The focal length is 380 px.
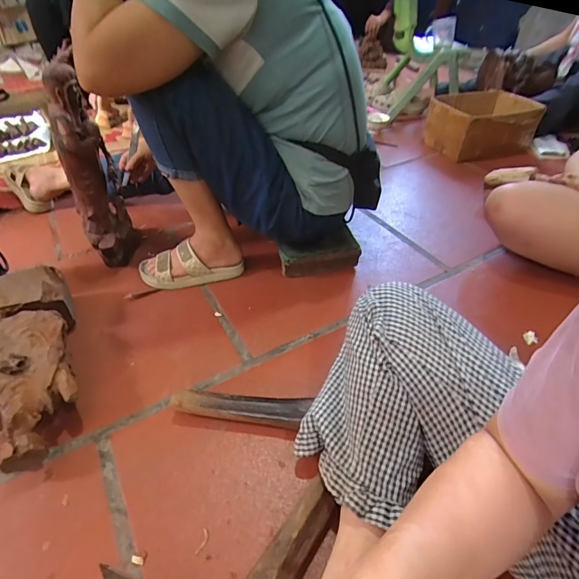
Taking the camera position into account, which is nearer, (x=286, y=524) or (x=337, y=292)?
(x=286, y=524)

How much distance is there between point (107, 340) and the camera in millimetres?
709

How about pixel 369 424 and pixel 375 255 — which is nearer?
pixel 369 424

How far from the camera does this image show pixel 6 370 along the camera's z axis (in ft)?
1.81

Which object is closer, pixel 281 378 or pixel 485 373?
pixel 485 373

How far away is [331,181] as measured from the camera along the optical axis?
2.293ft

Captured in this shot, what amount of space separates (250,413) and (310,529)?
175 millimetres

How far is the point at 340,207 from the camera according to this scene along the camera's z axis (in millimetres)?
742

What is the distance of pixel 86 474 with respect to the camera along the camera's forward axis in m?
0.54

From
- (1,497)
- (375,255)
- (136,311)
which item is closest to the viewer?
(1,497)

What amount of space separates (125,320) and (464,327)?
610 millimetres

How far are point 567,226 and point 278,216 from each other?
63.6 cm

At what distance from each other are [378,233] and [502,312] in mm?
366

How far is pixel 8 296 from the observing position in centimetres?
67.0

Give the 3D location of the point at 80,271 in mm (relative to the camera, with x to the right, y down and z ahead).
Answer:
(-478, -41, 859)

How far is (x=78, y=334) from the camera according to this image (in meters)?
0.71

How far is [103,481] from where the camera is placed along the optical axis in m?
0.53

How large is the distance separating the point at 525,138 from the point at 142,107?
1.50 metres

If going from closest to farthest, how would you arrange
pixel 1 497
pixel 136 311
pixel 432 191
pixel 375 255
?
pixel 1 497 → pixel 136 311 → pixel 375 255 → pixel 432 191

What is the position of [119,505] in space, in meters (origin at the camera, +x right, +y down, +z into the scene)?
(-0.229, 0.291, 0.507)

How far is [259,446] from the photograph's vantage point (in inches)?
22.08

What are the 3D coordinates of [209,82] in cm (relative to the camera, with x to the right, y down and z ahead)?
(-12.8, -33.2, 60.3)

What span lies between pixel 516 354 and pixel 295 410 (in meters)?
0.43
